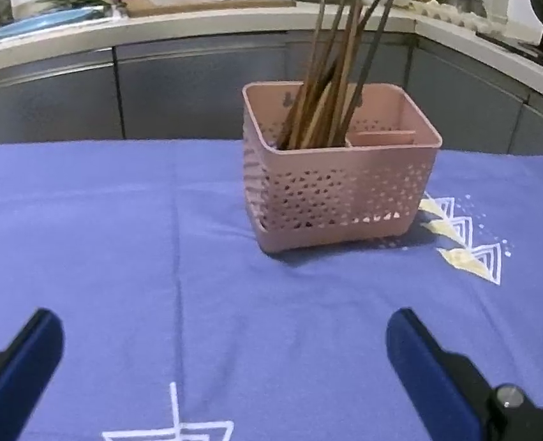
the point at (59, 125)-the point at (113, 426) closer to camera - the point at (113, 426)
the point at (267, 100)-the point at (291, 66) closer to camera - the point at (267, 100)
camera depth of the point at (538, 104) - 65.4 cm
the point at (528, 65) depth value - 64.9 cm
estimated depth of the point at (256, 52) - 81.1 cm
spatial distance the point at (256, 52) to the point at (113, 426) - 78.3 cm
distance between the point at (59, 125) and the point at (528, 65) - 99.4 cm
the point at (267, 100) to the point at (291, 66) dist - 57.7 cm
